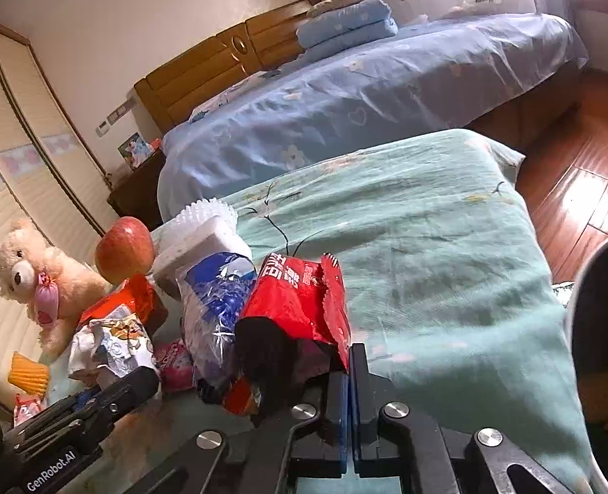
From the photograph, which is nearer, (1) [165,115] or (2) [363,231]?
(2) [363,231]

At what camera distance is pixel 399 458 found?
58 mm

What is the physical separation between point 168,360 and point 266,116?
1.468 ft

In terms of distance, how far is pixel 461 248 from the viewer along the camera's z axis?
0.157m

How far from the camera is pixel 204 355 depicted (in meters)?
0.130

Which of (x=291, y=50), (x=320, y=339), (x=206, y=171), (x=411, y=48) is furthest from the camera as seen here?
(x=291, y=50)

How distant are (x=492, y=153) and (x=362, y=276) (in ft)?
0.672

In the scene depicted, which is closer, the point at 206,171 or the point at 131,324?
the point at 131,324

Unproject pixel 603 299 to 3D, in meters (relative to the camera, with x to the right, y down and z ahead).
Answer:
(0.203, 0.031, 0.129)

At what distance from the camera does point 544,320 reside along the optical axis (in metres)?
0.101

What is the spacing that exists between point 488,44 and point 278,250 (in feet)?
2.747

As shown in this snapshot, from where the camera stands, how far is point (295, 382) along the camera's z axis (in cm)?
9.2

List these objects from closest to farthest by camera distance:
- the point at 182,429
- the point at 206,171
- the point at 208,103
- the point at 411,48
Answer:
the point at 182,429, the point at 206,171, the point at 411,48, the point at 208,103

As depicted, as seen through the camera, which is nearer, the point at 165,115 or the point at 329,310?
the point at 329,310

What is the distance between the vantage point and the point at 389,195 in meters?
0.228

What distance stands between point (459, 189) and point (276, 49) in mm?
2560

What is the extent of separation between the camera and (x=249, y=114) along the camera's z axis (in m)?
0.529

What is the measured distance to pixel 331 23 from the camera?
1.284m

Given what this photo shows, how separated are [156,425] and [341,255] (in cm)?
18.0

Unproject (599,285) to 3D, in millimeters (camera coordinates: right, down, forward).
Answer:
(187, 20, 124)

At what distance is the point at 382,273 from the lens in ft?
0.575

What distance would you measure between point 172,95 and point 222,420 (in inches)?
96.16

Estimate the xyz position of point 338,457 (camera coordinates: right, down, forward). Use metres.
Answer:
(0.007, 0.050, 0.060)
